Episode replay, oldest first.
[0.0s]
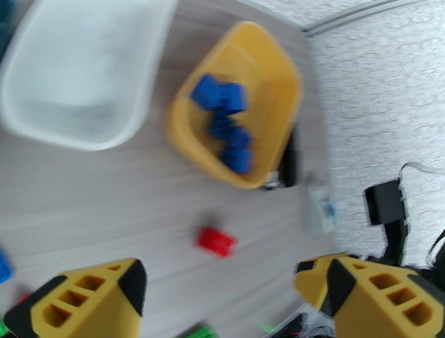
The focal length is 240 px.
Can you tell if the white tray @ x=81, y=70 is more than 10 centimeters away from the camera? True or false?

True

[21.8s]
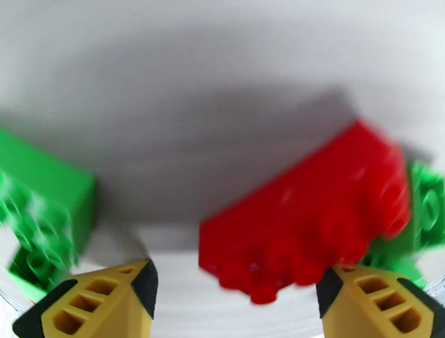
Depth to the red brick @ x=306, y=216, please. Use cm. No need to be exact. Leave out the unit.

5

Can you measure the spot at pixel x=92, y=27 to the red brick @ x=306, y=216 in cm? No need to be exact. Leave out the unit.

7

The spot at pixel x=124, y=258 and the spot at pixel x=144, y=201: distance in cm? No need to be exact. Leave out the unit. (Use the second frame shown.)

4

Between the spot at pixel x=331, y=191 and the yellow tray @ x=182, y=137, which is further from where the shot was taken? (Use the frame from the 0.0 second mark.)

spot at pixel x=331, y=191

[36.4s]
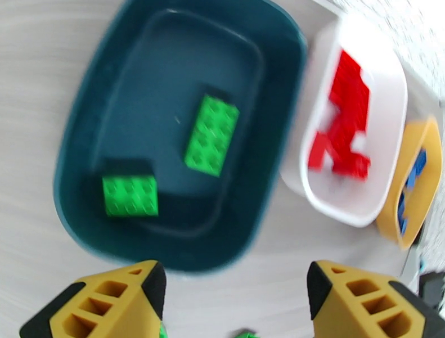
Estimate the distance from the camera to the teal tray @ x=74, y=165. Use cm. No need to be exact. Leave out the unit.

16

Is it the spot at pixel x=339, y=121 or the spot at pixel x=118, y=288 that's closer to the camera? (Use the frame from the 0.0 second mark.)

spot at pixel x=118, y=288

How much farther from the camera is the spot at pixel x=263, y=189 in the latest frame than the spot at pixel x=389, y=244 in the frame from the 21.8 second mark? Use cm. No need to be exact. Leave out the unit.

13

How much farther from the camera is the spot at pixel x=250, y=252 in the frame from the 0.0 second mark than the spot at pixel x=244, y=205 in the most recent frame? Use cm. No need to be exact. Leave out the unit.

18

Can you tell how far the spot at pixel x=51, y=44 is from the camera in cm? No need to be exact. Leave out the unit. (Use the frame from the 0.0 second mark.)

19

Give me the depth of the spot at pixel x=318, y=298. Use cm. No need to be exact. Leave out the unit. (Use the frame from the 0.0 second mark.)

16

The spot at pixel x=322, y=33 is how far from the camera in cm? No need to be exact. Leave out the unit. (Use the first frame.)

56

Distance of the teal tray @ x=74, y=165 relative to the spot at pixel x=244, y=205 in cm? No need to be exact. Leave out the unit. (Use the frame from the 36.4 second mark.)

15

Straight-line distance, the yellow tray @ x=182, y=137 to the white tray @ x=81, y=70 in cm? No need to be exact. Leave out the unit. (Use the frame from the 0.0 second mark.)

15

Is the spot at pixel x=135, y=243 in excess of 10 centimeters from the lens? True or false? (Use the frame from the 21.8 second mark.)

False

